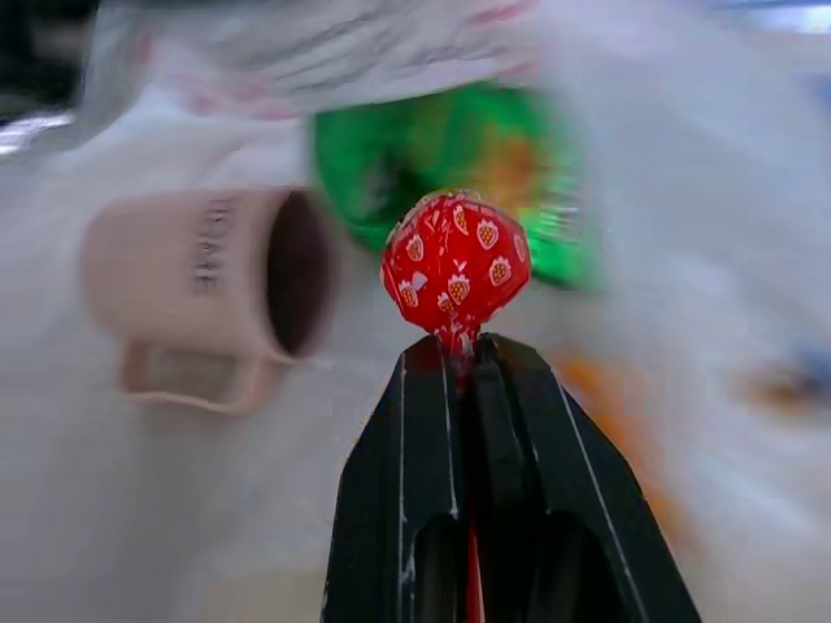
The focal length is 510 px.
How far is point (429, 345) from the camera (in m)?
0.09
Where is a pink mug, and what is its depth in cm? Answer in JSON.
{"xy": [214, 278], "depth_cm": 20.1}
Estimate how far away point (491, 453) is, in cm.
6.3
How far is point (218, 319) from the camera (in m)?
0.20
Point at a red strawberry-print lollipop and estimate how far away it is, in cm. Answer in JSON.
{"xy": [455, 264], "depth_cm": 9.2}
